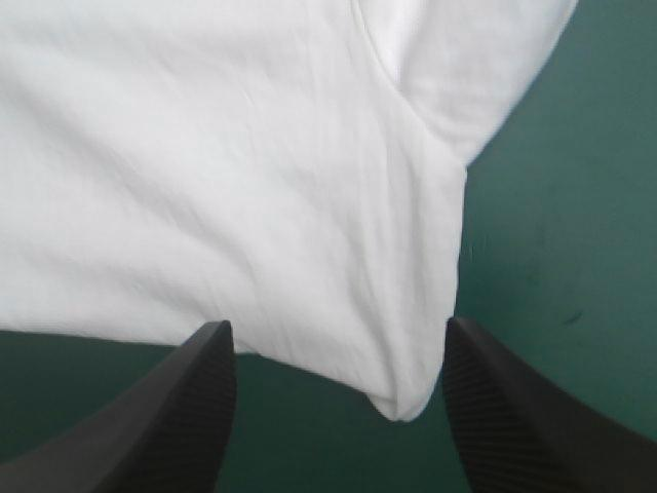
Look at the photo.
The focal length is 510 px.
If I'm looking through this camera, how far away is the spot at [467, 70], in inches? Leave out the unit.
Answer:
7.4
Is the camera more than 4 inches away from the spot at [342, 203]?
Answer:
yes
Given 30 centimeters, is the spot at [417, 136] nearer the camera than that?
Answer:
yes
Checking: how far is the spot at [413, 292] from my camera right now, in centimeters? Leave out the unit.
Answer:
20.4
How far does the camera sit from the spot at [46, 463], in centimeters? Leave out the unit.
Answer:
6.7
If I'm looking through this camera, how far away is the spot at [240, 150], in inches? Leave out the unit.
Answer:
8.4
